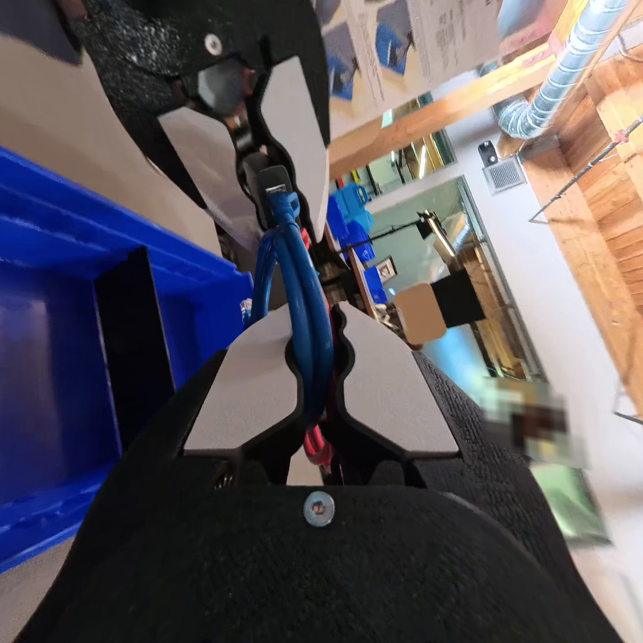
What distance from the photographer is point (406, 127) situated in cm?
258.2

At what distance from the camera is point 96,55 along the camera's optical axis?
101mm

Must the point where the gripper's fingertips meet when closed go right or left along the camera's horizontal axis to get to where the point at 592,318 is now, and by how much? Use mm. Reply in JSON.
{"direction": "right", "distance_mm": 3147}

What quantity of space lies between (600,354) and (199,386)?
174.79 inches

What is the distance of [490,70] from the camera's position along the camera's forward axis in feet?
8.63

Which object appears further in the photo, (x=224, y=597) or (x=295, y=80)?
(x=295, y=80)

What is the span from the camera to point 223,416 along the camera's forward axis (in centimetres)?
7.2

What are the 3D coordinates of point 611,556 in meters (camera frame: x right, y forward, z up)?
(3.206, 2.980, -2.599)

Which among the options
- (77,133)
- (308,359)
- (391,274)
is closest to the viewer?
(308,359)

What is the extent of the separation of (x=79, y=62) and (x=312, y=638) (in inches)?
9.88

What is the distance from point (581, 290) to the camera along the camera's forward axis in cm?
313.5

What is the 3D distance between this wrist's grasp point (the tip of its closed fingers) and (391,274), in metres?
2.73

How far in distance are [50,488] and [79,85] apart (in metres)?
0.46

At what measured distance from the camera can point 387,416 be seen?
0.235 feet

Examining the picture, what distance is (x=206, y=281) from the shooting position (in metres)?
0.37

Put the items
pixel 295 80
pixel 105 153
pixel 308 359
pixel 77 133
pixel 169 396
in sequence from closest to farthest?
pixel 308 359
pixel 295 80
pixel 169 396
pixel 77 133
pixel 105 153

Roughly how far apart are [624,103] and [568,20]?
759 mm

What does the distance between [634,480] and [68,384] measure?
4.86 meters

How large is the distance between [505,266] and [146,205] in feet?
13.27

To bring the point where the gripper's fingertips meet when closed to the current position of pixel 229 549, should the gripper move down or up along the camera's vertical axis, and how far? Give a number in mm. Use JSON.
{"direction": "down", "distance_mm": 46}

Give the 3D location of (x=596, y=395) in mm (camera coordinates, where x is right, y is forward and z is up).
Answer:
(3154, 3093, -843)

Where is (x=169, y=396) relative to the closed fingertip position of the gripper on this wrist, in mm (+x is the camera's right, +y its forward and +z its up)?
(-133, 93, -74)

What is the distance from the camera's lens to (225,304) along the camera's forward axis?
1.292 ft

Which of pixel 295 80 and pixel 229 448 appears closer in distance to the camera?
pixel 229 448

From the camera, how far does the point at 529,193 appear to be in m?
3.38

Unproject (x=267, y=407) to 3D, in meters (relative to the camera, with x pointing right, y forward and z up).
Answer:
(-0.015, 0.074, -0.024)

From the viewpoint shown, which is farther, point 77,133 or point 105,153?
point 105,153
